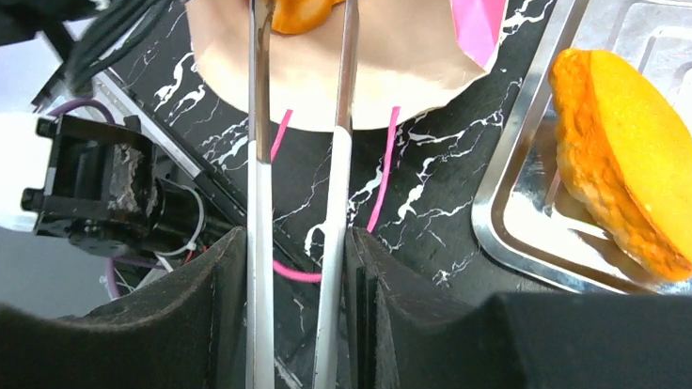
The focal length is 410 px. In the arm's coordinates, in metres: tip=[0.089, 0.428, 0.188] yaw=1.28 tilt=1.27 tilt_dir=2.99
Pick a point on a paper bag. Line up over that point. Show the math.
Paper bag: pixel (416, 70)
Spot straight below the gripper: (399, 288)
Gap right in the image: about 0.037 m
Gap up in the image: about 0.134 m
Image right, in the arm's axes = (cos(yaw), sin(yaw)) = (cos(1.28), sin(1.28)) = (0.287, 0.958)
Image up, in the arm's axes = (-sin(yaw), cos(yaw)) = (-0.958, 0.287)
Move = gap right * image right + gap up * image up = 0.037 * (0.287, 0.958) + 0.134 * (-0.958, 0.287) = (-0.118, 0.074) m
Target = tip + move = (0.089, 0.428) + (-0.118, 0.074) = (-0.029, 0.502) m
Length of the move = sqrt((-0.118)^2 + 0.074^2) = 0.139 m
Lined up before the move (within 0.02 m)? 0.139 >= 0.02, so no
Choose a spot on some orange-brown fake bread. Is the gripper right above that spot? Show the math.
Orange-brown fake bread: pixel (627, 159)
Spot straight below the gripper: (399, 288)
Gap right in the image: about 0.138 m
Gap up in the image: about 0.051 m
Image right, in the arm's axes = (cos(yaw), sin(yaw)) = (cos(1.28), sin(1.28)) = (0.287, 0.958)
Image up, in the arm's axes = (-sin(yaw), cos(yaw)) = (-0.958, 0.287)
Move = gap right * image right + gap up * image up = 0.138 * (0.287, 0.958) + 0.051 * (-0.958, 0.287) = (-0.009, 0.147) m
Target = tip + move = (0.089, 0.428) + (-0.009, 0.147) = (0.080, 0.575) m
Length of the move = sqrt((-0.009)^2 + 0.147^2) = 0.147 m
Lined up (within 0.02 m)? 0.147 >= 0.02, so no
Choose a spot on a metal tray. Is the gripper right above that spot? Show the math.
Metal tray: pixel (636, 8)
Spot straight below the gripper: (399, 288)
Gap right in the image: about 0.187 m
Gap up in the image: about 0.183 m
Image right, in the arm's axes = (cos(yaw), sin(yaw)) = (cos(1.28), sin(1.28)) = (0.287, 0.958)
Image up, in the arm's axes = (-sin(yaw), cos(yaw)) = (-0.958, 0.287)
Move = gap right * image right + gap up * image up = 0.187 * (0.287, 0.958) + 0.183 * (-0.958, 0.287) = (-0.122, 0.232) m
Target = tip + move = (0.089, 0.428) + (-0.122, 0.232) = (-0.033, 0.660) m
Length of the move = sqrt((-0.122)^2 + 0.232^2) = 0.262 m
Lined up (within 0.02 m)? 0.262 >= 0.02, so no
